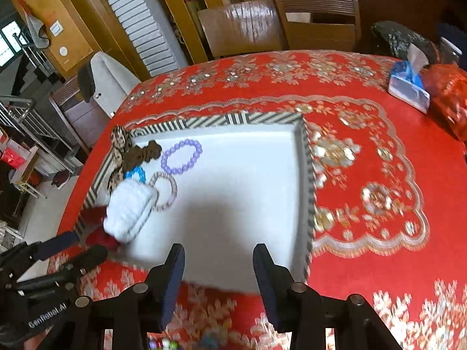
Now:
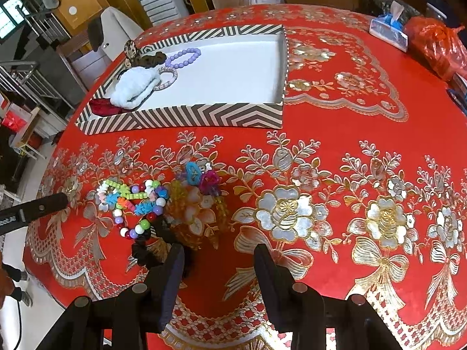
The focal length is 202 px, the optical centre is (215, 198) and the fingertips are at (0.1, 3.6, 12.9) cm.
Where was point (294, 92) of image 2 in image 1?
[315, 234]
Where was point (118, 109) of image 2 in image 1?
[113, 243]
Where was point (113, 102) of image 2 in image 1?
[107, 231]
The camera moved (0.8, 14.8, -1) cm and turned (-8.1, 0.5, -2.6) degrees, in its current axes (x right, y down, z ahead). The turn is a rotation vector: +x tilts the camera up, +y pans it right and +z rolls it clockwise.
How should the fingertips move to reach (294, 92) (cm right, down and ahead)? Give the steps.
Match in image 1: (315, 234)
Lens distortion: too large to triangulate
Estimated depth ~ 21.3 cm
Right of the camera ~ 9.9 cm
Down from the camera ~ -13.3 cm
From the fingertips = (right, down, depth) - fingertips = (9.9, -13.3, 21.3) - (0.1, 3.6, 12.9) = (9.8, -16.9, 8.4) cm
Between the fingers? no
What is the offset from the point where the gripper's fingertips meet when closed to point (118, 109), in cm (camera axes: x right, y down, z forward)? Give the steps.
Match in image 1: (113, 243)
Lens distortion: too large to triangulate
Estimated depth ~ 25.1 cm
Right of the camera ~ -14.4 cm
Down from the camera ~ -13.1 cm
From the fingertips = (right, down, depth) - fingertips = (-14.4, -13.1, 25.1) - (0.1, 3.6, 12.9) = (-14.5, -16.7, 12.2) cm
Between the fingers? no
